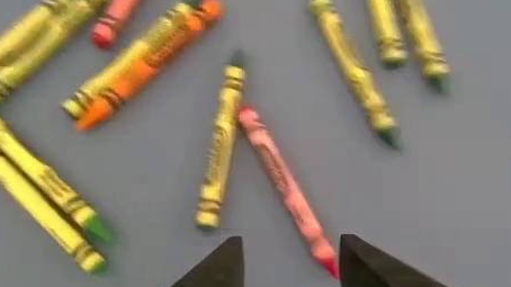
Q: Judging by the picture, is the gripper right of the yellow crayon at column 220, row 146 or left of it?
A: right
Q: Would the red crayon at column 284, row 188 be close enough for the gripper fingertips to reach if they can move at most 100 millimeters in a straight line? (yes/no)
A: yes
